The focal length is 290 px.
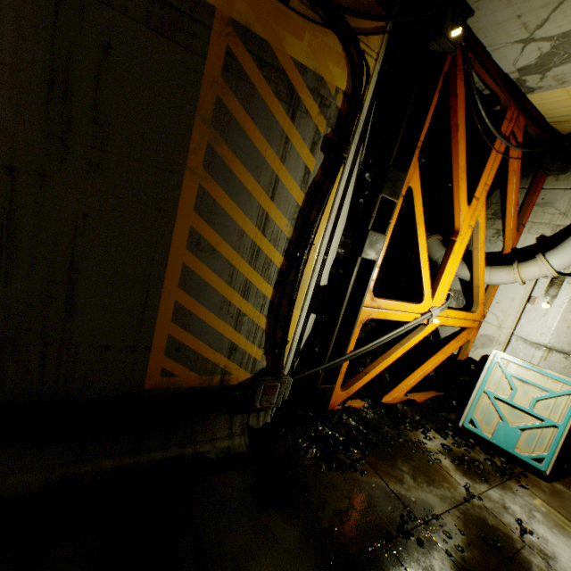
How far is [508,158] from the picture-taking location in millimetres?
5953

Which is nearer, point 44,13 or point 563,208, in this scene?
point 44,13

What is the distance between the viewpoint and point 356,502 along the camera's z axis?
4.09 m

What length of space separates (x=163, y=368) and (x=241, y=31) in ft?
13.3

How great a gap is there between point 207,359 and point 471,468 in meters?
5.51

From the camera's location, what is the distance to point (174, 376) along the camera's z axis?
12.8 feet

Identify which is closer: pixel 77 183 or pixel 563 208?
pixel 77 183

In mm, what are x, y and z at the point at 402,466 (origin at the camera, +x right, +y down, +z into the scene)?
(2082, 3206, 5066)

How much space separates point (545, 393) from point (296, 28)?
26.0 ft

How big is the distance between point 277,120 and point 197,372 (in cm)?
351

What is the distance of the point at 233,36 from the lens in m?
3.04

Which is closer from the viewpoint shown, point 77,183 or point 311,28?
point 77,183

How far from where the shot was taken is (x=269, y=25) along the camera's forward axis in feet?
10.4

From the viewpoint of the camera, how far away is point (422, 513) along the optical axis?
421 cm

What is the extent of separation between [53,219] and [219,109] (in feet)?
6.73

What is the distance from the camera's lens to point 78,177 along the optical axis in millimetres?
2795

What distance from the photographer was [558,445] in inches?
225

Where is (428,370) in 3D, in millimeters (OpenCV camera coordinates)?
(3578, 2129, 7133)

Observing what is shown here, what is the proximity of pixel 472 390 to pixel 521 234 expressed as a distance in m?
4.21

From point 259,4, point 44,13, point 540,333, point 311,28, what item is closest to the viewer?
point 44,13

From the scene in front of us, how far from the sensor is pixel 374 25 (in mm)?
3727

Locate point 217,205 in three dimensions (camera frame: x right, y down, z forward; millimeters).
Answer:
(-834, -976, 3488)

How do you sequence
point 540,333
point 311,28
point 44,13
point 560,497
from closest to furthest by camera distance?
point 44,13 < point 311,28 < point 560,497 < point 540,333
